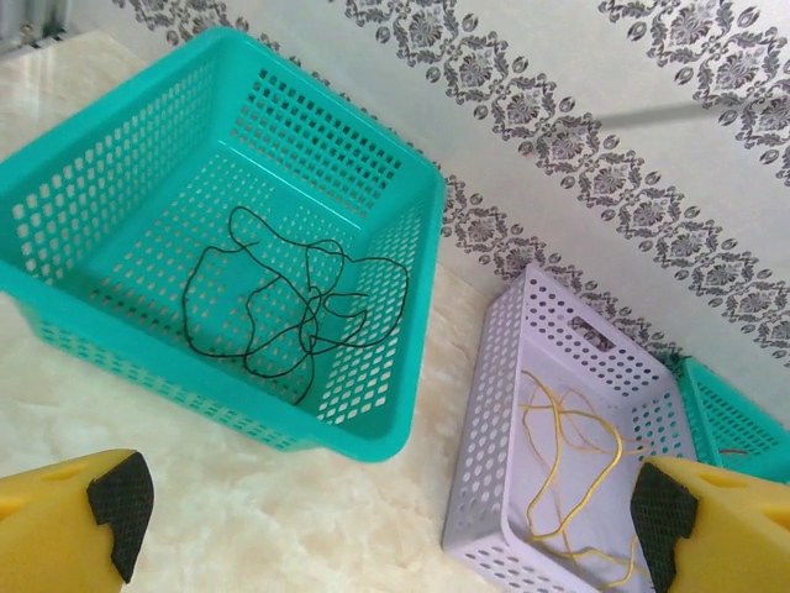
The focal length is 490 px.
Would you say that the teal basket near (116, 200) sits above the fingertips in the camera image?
Yes
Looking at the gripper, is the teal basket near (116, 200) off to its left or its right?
Left
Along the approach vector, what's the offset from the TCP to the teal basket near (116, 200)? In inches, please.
Approximately 11 inches
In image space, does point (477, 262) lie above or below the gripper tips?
Above
